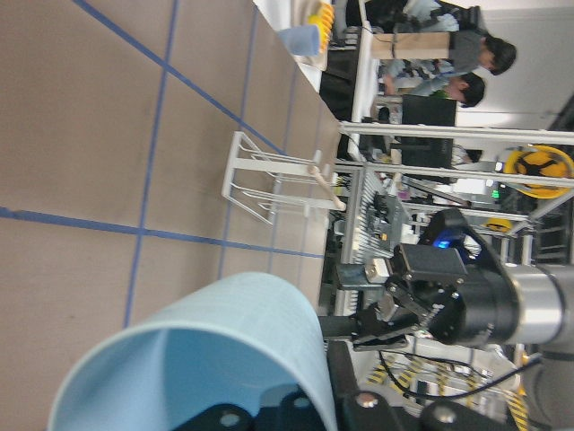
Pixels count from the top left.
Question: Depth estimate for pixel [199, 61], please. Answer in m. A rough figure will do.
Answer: About 0.67 metres.

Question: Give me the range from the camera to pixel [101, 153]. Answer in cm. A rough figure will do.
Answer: Maybe 51 centimetres.

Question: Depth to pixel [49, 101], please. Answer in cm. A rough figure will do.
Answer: Looks like 43 centimetres.

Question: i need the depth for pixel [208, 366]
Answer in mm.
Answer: The camera is 182 millimetres from pixel [208, 366].

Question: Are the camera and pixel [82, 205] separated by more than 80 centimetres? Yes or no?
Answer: No.

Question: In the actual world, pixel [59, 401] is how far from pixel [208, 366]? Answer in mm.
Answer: I'd say 71 millimetres.

